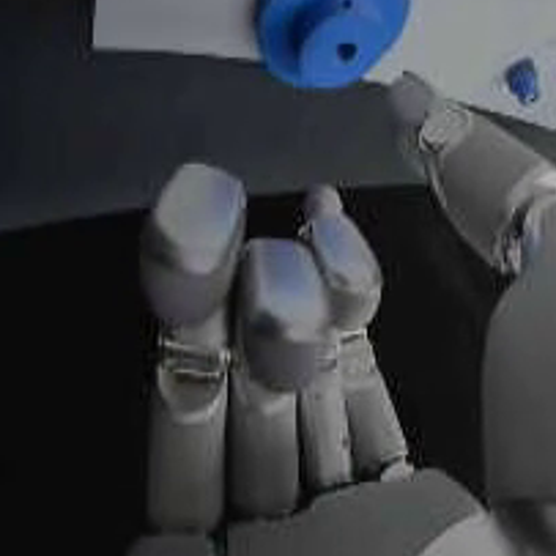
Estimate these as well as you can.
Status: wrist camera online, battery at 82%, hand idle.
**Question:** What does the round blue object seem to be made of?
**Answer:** Plastic

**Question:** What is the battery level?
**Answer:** 82%

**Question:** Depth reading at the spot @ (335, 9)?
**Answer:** ~5 inches.

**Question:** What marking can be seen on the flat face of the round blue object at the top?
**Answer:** A small dark hole

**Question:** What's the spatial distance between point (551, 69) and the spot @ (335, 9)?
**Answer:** ~8 inches.

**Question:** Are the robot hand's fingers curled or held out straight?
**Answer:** The robot hand's fingers are curled in towards the palm.

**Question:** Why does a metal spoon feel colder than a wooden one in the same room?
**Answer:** Metal conducts heat away from your hand faster than wood does.

